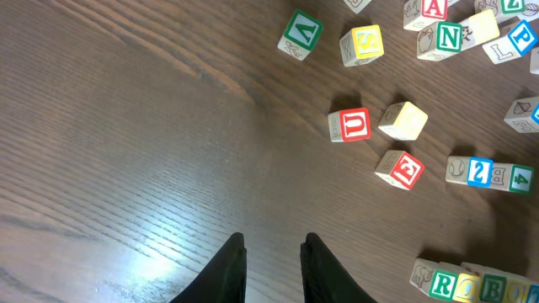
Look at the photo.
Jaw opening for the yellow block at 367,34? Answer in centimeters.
2.8
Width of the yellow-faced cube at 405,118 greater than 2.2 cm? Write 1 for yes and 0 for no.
1
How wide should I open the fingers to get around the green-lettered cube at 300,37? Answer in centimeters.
3.1
